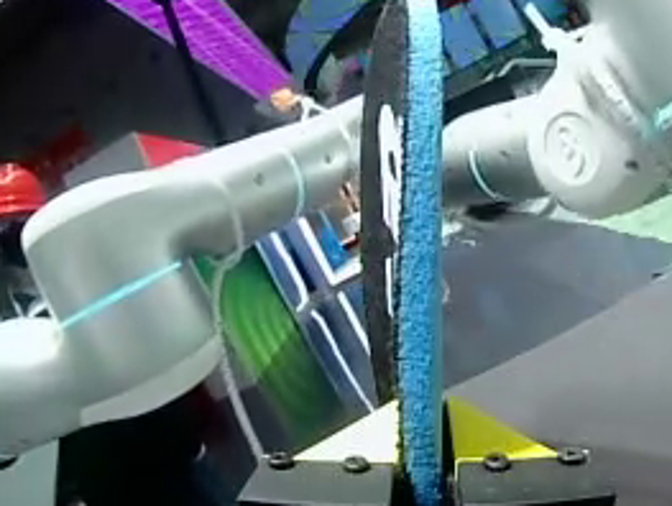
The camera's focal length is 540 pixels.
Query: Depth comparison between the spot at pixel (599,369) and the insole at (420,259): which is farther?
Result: spot at pixel (599,369)
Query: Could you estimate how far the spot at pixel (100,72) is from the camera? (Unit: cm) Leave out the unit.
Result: 701.6
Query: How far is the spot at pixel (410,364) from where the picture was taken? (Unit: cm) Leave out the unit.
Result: 9.1
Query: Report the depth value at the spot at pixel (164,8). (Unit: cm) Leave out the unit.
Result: 721.4
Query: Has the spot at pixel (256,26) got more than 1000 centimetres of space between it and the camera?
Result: No.
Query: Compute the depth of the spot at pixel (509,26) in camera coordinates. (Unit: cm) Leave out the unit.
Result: 713.5
